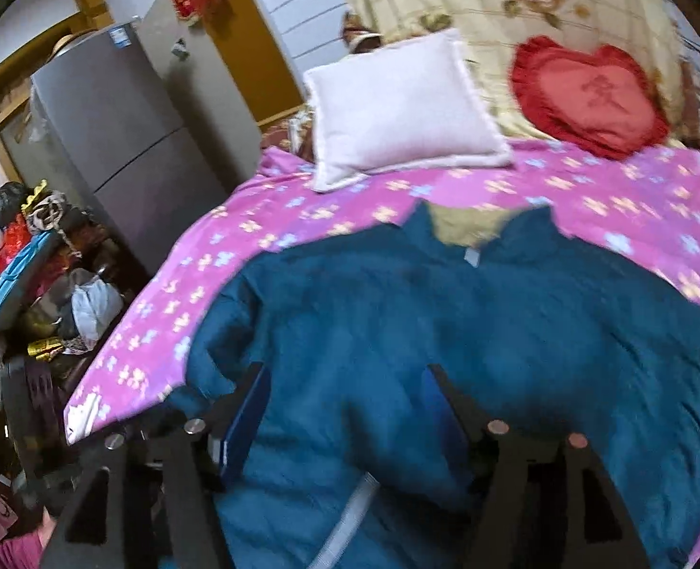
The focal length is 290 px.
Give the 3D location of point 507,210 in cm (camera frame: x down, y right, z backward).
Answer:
(-10.1, 21.4, -34.8)

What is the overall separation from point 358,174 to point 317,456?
0.520m

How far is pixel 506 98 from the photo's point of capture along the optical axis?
54.8cm

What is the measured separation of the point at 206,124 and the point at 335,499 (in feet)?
5.929

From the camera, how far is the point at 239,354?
0.287m

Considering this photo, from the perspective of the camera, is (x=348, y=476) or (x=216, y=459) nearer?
(x=216, y=459)

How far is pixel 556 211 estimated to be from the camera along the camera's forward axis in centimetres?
31.9

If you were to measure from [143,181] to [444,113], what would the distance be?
3.835ft

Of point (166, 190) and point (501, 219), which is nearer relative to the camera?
point (501, 219)

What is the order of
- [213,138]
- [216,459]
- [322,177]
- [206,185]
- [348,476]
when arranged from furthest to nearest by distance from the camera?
[213,138] > [206,185] > [322,177] > [348,476] > [216,459]

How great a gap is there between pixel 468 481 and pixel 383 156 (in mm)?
572

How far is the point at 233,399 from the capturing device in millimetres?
87

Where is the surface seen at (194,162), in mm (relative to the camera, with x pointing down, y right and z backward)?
(-575, -718, -1142)

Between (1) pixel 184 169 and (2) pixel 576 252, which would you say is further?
(1) pixel 184 169

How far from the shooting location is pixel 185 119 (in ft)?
4.443

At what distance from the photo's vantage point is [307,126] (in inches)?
30.20

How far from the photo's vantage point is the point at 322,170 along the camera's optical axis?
0.600 m

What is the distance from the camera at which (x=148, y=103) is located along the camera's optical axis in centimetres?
87.5

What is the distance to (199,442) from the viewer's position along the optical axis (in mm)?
66

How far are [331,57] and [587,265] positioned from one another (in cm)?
104.8

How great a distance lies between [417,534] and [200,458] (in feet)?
0.499

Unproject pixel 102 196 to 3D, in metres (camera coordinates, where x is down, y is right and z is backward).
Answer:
(-0.358, -0.976, -0.814)

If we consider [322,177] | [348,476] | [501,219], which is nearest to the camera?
[348,476]
